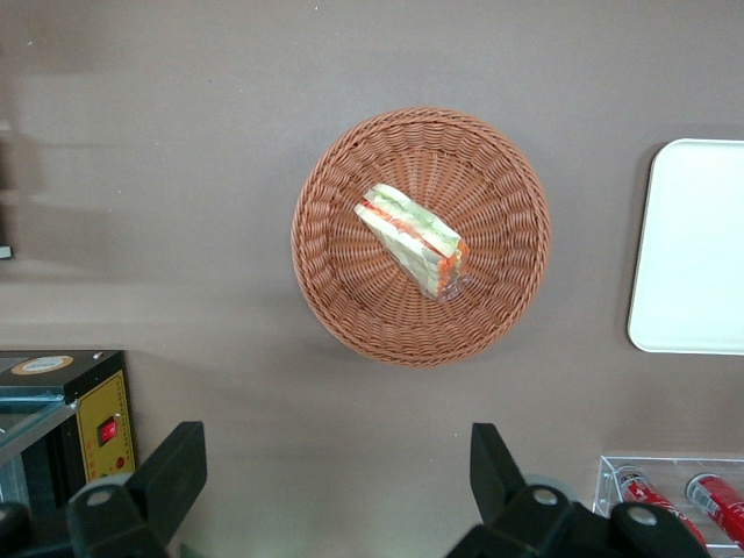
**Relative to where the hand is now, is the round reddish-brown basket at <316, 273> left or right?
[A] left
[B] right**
A

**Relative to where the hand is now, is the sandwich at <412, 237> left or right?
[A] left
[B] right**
B

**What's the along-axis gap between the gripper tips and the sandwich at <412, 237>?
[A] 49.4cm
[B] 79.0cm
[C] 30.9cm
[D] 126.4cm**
C

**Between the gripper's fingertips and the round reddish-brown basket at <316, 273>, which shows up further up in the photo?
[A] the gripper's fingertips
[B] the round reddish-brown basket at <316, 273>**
B

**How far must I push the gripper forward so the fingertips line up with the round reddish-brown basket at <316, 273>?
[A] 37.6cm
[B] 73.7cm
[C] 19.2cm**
A

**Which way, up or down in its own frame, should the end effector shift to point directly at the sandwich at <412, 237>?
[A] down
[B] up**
B

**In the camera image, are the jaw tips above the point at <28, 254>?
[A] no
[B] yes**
A

